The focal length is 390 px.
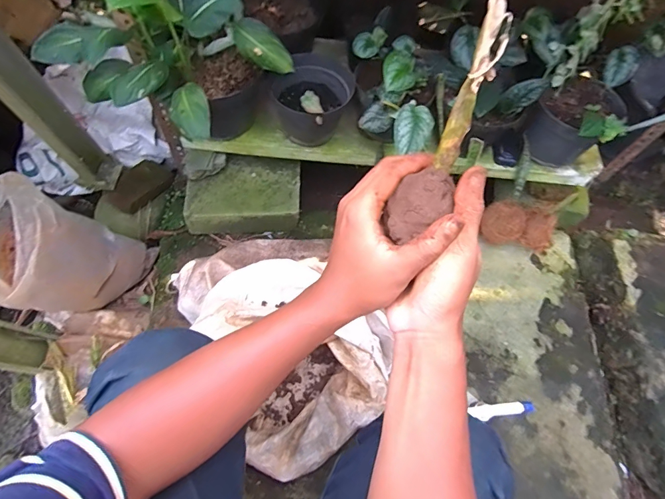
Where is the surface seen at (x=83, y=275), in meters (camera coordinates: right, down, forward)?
(-0.473, 0.050, 0.735)

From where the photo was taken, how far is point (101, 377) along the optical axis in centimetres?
40.4

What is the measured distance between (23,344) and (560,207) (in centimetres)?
114.7

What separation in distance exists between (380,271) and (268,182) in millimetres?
681

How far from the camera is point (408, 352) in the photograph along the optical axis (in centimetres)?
32.0

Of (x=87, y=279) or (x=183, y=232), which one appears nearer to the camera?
(x=87, y=279)

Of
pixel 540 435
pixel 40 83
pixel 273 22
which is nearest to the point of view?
pixel 40 83

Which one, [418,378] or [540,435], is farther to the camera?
[540,435]

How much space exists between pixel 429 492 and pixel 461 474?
0.028 meters

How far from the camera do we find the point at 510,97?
0.762m

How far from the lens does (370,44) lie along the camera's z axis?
76.7 cm

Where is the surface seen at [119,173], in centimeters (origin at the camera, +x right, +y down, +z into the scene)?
(-50.8, -18.1, 92.7)

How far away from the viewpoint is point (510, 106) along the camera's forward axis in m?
0.778

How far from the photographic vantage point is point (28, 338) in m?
0.727

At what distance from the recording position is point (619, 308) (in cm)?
97.1

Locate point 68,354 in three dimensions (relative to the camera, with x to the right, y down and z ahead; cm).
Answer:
(-53.0, 21.1, 77.8)

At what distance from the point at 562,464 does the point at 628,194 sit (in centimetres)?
84.0

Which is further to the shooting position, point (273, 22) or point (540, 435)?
point (273, 22)

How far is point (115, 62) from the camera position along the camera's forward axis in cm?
62.4

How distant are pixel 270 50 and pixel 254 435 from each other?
694mm

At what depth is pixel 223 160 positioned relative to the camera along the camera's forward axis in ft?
2.967

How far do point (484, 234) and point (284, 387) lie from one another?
22.65 inches

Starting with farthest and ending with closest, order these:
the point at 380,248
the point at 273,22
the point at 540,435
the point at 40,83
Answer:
the point at 273,22, the point at 540,435, the point at 40,83, the point at 380,248
